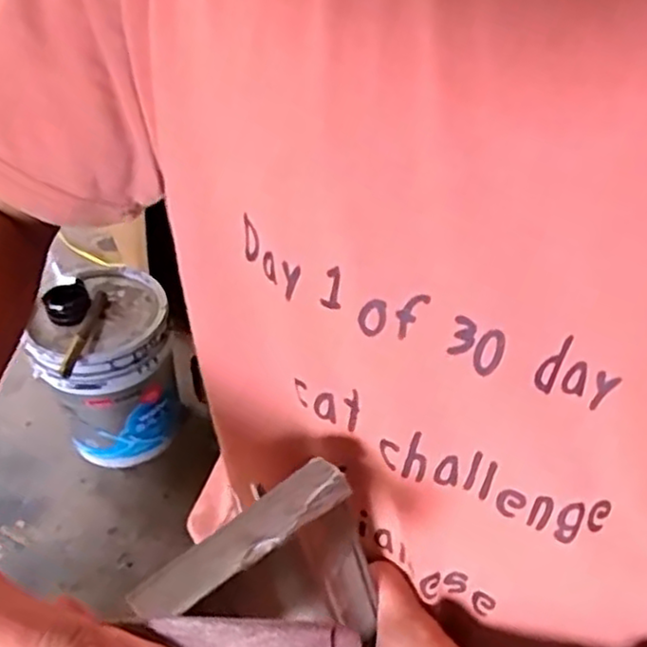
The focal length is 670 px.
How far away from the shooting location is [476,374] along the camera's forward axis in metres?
0.205

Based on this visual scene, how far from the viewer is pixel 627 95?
0.165 m

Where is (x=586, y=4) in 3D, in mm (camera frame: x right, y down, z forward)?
(64, -77, 162)

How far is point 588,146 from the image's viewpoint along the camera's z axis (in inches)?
6.79

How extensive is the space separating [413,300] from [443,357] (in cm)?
2.1

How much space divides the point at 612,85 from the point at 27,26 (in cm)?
22.3

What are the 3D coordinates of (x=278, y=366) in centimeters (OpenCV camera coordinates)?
(-1.7, 1.6, 25.2)

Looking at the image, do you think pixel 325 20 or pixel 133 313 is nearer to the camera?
pixel 325 20

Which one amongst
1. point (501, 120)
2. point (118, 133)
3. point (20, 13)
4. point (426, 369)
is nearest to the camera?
point (501, 120)

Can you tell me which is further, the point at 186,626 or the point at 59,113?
the point at 59,113

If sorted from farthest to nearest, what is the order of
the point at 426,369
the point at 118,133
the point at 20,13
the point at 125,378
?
the point at 125,378 → the point at 118,133 → the point at 20,13 → the point at 426,369

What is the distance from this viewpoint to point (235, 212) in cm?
23.6

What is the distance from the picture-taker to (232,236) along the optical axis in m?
0.243

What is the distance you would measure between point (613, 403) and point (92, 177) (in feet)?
0.794

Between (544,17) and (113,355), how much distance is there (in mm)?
1408

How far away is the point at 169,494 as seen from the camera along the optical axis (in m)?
1.733

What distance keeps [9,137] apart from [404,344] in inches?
7.88

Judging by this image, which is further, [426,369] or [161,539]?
[161,539]

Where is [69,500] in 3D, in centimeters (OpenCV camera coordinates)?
(-62.9, 44.0, 169.4)

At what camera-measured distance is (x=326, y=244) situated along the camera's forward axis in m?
0.210

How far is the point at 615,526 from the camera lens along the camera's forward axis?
225mm

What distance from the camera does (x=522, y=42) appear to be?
0.557ft
